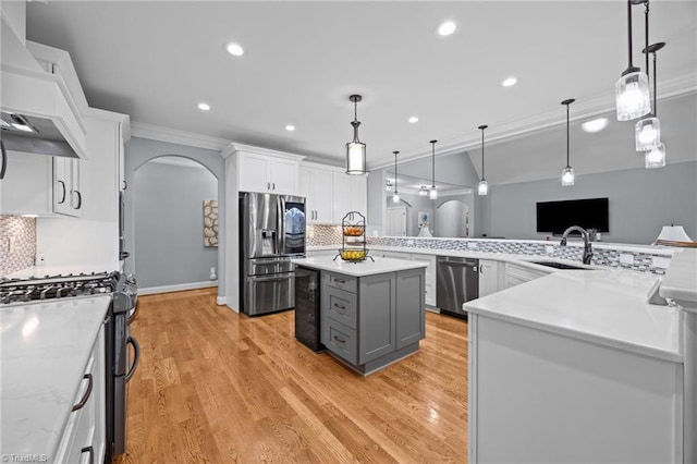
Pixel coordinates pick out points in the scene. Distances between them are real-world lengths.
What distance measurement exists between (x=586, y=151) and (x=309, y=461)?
6978 mm

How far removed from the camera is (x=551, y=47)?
2172mm

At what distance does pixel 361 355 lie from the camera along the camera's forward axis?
239 centimetres

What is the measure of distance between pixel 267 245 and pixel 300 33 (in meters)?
2.91

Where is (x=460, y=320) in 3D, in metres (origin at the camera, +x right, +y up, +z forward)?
(1.56, -1.24, 3.91)

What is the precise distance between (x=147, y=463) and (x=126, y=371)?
51cm

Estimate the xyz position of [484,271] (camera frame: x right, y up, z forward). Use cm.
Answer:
(177, -52, 365)

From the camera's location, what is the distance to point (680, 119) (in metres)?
4.21

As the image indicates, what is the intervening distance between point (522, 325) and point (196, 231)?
620 centimetres

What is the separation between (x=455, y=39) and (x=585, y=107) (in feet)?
6.82

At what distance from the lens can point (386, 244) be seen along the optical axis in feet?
18.7

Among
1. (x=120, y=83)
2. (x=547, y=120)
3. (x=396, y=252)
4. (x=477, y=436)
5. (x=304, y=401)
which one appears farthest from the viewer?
(x=396, y=252)

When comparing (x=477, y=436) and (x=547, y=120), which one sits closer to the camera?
(x=477, y=436)

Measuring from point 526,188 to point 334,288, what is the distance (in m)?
6.48

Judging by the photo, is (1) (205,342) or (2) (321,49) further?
(1) (205,342)

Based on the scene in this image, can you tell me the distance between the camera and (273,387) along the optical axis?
2270 millimetres

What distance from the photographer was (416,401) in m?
2.06

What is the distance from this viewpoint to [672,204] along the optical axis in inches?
199

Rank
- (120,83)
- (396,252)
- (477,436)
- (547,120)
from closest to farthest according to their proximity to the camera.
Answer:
(477,436)
(120,83)
(547,120)
(396,252)

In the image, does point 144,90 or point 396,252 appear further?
point 396,252

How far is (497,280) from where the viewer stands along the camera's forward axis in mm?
3521

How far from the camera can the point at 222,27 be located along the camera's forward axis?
1.98 m

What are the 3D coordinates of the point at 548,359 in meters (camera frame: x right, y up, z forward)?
(0.70, -0.45, 0.98)
